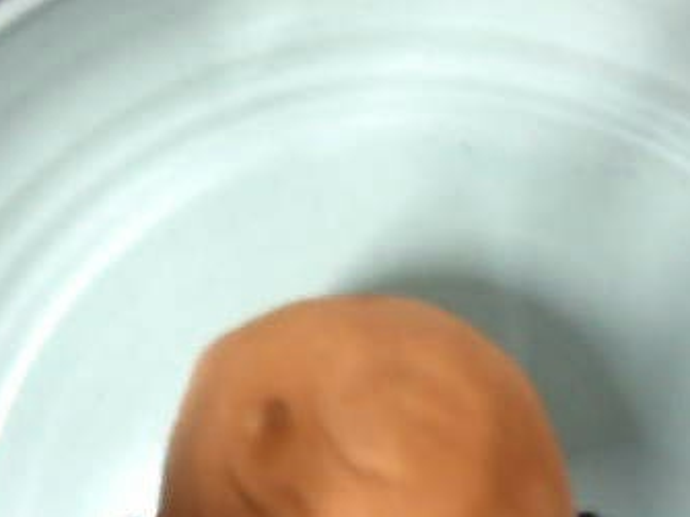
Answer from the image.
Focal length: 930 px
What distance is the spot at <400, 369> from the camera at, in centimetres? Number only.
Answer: 10.1
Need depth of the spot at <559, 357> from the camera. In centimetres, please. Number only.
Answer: 13.5
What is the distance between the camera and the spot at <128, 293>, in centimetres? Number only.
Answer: 14.5
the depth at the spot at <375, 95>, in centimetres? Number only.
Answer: 13.9
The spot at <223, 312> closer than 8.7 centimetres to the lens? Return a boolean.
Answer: False
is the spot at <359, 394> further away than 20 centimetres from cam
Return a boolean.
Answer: False
